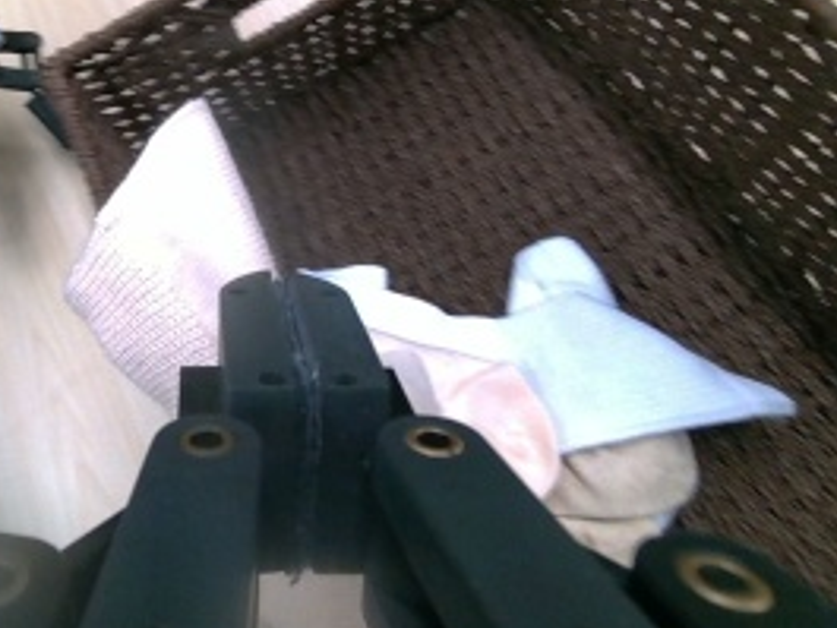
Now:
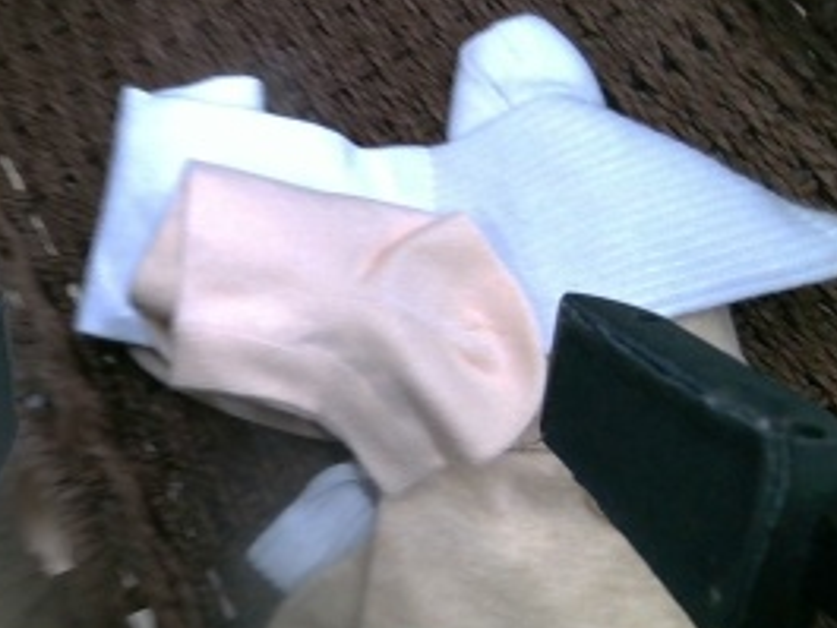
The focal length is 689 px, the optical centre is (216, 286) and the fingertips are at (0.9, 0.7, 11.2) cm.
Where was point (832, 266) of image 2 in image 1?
[738, 412]
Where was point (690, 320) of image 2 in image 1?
[650, 439]
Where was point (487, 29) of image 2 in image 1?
[535, 244]
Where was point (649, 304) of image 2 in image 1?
[627, 427]
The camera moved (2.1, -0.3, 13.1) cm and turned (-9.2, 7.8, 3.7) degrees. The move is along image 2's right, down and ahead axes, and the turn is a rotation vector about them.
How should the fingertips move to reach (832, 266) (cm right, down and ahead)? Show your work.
Match in image 1: (738, 412)
Lens distortion: small
Corrected for the turn = (738, 412) rotated by (9.2, -7.8, -3.7) degrees = (601, 266)
Parallax in x = 601 - 832 = -231 px
Pixels from centre = 601 - 216 = 385 px
Depth = (focal length * move right - pixels from centre * move ahead) / parallax = (689 * 2.1 - 385 * 13.1) / (-231) = (1446.9 - 5043.5) / (-231) = -3596.6 / (-231) = 15.6 cm
Right of the camera ≈ 14.1 cm
Down from the camera ≈ -0.4 cm
From the fingertips = (right, down, depth) - fingertips = (14.1, -0.4, 15.6) - (0.9, 0.7, 11.2) = (13.2, -1.1, 4.4) cm
If I closed now, would that point be between the fingertips? no
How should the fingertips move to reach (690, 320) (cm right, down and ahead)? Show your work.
Match in image 1: (650, 439)
Lens distortion: small
Corrected for the turn = (650, 439) rotated by (9.2, -7.8, -3.7) degrees = (527, 296)
Parallax in x = 527 - 690 = -163 px
Pixels from centre = 527 - 216 = 311 px
Depth = (focal length * move right - pixels from centre * move ahead) / parallax = (689 * 2.1 - 311 * 13.1) / (-163) = (1446.9 - 4074.1) / (-163) = -2627.2 / (-163) = 16.1 cm
Right of the camera = (x - centre x) * depth / focal length = (690 - 216) * 16.1 / 689 = 11.1 cm
Down from the camera = (y - centre y) * depth / focal length = (320 - 286) * 16.1 / 689 = 0.8 cm
From the fingertips = (right, down, depth) - fingertips = (11.1, 0.8, 16.1) - (0.9, 0.7, 11.2) = (10.2, 0.1, 4.9) cm
If I closed now, would that point be between the fingertips? no
